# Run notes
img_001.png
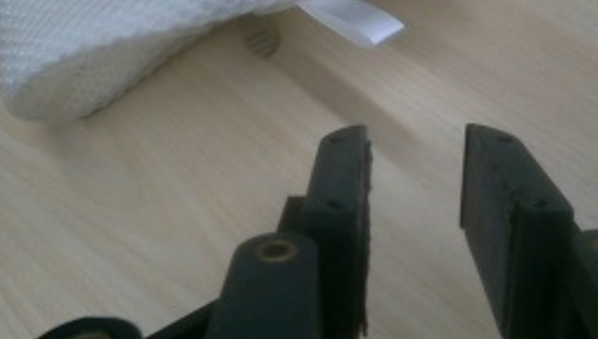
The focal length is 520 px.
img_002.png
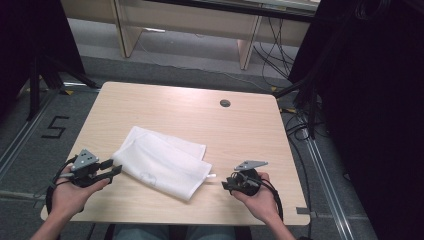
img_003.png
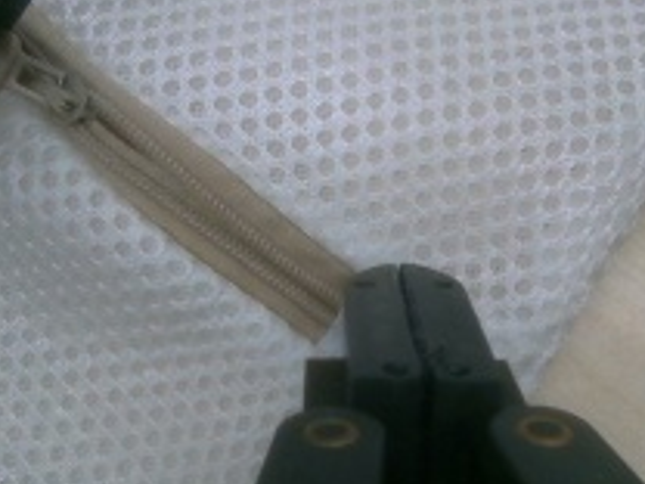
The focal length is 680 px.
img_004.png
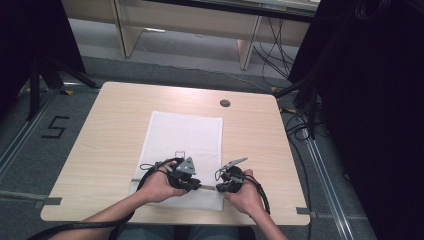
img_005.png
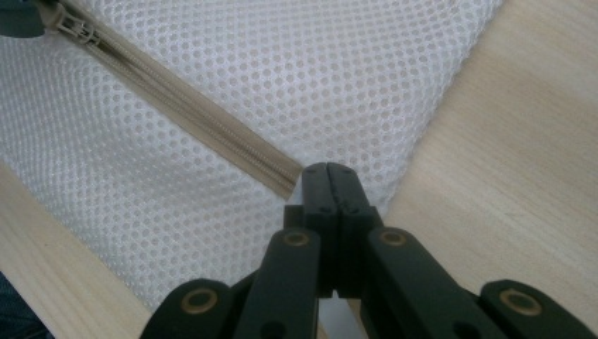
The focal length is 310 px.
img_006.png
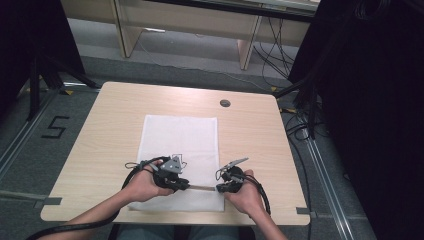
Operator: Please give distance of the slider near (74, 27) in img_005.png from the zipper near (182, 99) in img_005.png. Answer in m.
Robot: Somewhere around 0.069 m.
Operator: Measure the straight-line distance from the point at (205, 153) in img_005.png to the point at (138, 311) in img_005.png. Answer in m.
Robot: My estimate is 0.065 m.
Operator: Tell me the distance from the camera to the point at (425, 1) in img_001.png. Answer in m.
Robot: The depth is 0.165 m.
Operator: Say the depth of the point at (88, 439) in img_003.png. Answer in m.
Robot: 0.106 m or so.
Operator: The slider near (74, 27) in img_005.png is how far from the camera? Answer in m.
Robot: It's 0.129 m away.
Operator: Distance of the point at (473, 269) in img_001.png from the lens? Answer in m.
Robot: I'd say 0.137 m.
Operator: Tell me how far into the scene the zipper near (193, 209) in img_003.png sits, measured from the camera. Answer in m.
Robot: Close to 0.110 m.
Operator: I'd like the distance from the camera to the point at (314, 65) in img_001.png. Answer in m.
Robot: I'd estimate 0.167 m.
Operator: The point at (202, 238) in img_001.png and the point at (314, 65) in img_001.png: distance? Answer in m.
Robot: Roughly 0.064 m in a straight line.
